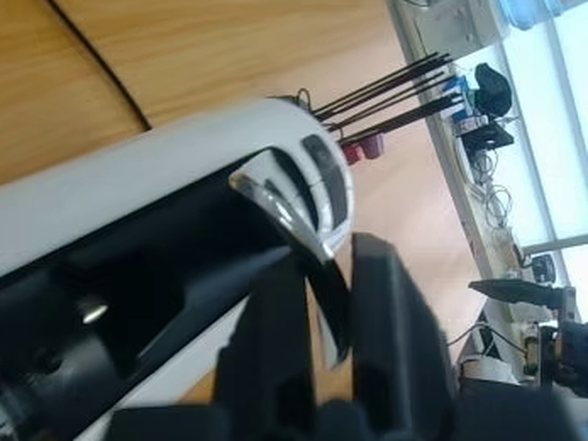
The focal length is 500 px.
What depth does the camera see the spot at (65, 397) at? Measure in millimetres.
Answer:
151 mm
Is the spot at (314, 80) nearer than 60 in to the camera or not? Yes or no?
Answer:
Yes
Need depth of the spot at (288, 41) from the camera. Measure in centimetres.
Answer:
65.1 cm
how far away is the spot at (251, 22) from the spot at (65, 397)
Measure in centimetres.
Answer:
52.6 cm
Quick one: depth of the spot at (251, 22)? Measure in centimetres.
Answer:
60.1 cm
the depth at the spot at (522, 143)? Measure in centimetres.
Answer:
224.3 cm
